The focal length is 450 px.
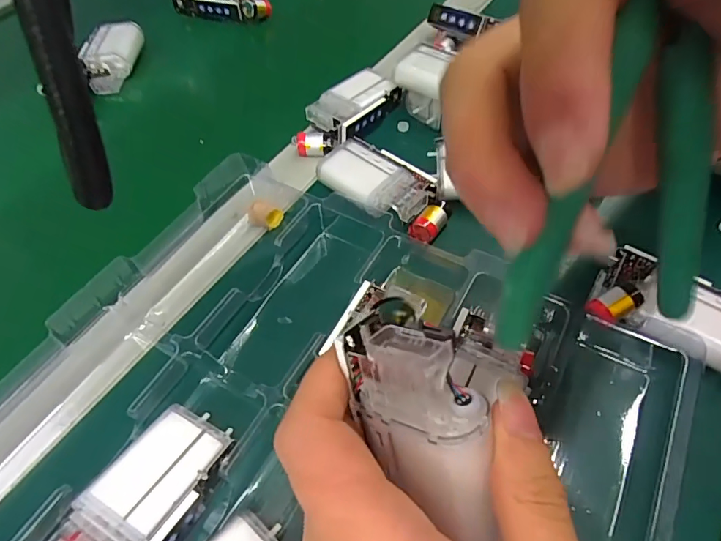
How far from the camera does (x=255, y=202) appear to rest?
306 millimetres

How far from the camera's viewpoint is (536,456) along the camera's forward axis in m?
0.121

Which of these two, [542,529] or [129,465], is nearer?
[542,529]

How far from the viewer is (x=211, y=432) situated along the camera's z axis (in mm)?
211

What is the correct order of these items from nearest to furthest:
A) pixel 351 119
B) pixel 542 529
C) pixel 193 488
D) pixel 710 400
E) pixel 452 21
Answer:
pixel 542 529, pixel 193 488, pixel 710 400, pixel 351 119, pixel 452 21

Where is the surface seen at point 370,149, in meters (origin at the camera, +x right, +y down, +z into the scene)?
(0.008, -0.085, 0.321)

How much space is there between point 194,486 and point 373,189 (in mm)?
198

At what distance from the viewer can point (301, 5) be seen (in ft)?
1.997

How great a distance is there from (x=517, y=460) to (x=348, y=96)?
0.305 m

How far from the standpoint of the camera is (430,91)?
1.125ft

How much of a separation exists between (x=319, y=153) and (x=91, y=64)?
245mm

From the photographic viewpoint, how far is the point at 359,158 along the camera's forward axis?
31.5 cm

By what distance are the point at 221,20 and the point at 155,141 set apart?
0.152 meters

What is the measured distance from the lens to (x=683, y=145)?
11.8 cm

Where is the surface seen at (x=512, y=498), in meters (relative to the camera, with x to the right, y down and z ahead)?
(0.040, 0.060, 0.114)

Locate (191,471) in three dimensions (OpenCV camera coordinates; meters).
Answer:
(-0.074, 0.089, 0.197)

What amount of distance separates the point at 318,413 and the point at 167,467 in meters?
0.117

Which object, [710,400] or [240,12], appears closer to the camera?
[710,400]

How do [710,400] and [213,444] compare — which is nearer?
[213,444]

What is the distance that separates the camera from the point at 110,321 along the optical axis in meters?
0.288

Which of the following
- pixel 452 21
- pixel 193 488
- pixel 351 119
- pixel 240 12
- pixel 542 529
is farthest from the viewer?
pixel 240 12

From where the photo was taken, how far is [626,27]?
98mm

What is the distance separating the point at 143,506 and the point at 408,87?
31.9 centimetres
